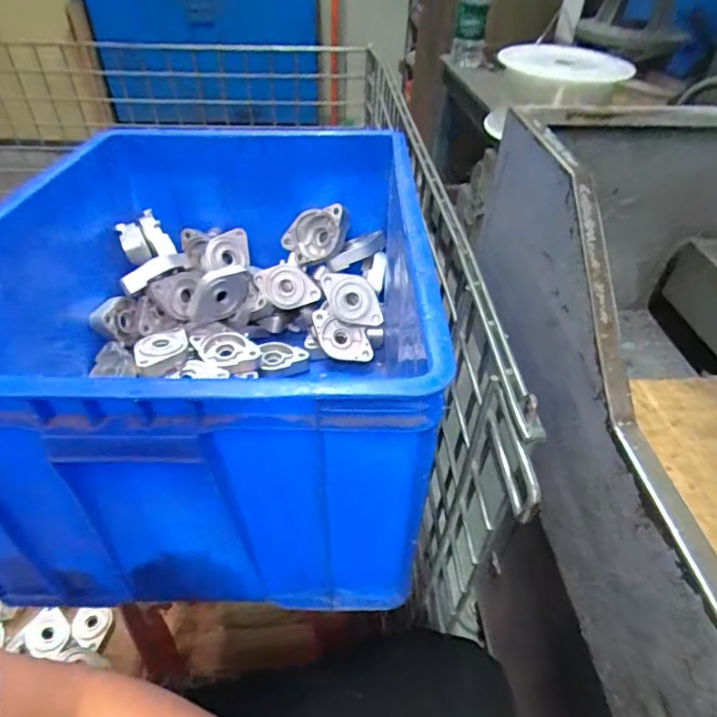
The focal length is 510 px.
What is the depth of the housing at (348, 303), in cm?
71.6
